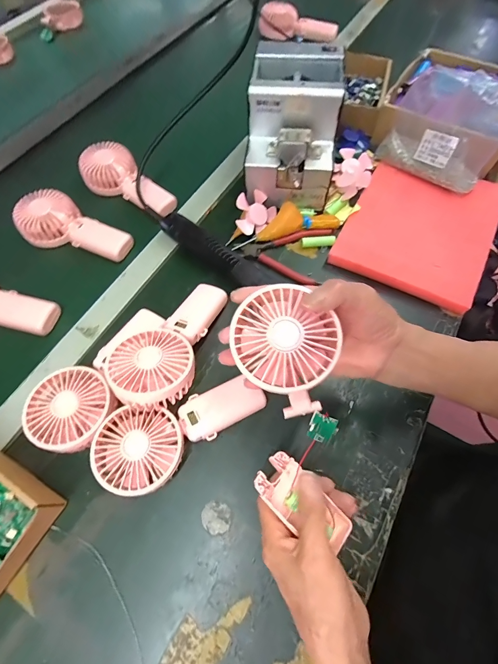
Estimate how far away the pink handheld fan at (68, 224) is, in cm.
48.3
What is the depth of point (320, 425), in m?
0.28
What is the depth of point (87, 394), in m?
0.35
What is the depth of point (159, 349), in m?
0.35
